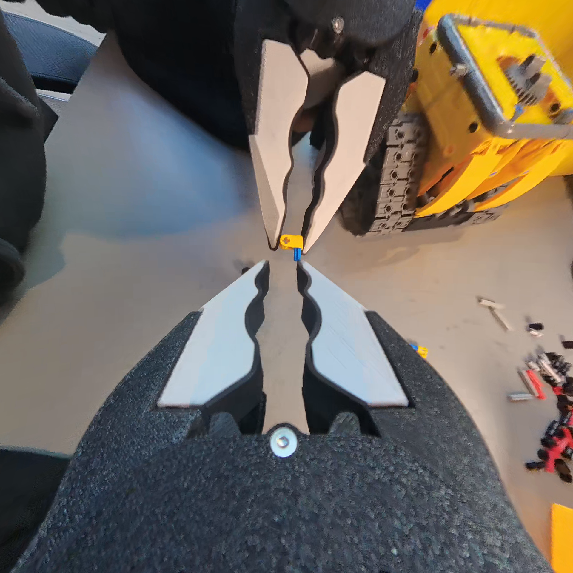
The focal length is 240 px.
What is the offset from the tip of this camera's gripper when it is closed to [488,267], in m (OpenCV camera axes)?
(0.215, -0.006, 0.102)

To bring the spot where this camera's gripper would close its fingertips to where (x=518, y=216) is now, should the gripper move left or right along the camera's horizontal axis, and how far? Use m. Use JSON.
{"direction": "right", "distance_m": 0.280}

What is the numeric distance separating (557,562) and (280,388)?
0.238 metres

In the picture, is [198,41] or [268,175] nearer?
[268,175]

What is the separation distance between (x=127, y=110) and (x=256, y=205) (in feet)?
0.457

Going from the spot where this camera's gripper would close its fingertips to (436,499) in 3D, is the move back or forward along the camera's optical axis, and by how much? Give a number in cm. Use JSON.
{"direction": "back", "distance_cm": 10.9}

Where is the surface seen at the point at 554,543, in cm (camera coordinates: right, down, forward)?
(20.1, 19.2, 18.0)

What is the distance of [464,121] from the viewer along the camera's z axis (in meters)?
0.145

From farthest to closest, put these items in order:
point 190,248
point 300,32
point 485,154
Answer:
point 190,248
point 485,154
point 300,32

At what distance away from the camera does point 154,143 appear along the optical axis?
0.208 meters

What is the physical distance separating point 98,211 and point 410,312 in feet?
0.878

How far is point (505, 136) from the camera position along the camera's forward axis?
0.442 ft

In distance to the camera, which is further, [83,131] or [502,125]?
[83,131]

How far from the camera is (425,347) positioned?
0.688ft

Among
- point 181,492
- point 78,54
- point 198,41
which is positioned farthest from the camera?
point 78,54

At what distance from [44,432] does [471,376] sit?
31.0 centimetres

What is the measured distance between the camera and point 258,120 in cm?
12.5

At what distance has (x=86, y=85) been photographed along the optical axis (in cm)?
20.9

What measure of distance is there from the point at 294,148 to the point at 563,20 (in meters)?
0.432

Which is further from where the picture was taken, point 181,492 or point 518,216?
point 518,216

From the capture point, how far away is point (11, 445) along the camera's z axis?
0.434 feet

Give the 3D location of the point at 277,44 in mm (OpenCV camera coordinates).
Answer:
(-4, -117, 116)

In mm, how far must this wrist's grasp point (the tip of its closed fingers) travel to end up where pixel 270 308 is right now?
50

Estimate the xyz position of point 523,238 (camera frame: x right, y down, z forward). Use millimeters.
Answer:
(278, -56, 282)

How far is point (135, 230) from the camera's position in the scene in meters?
0.183

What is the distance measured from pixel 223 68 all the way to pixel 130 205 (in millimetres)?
155

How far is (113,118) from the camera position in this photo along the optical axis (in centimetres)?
20.6
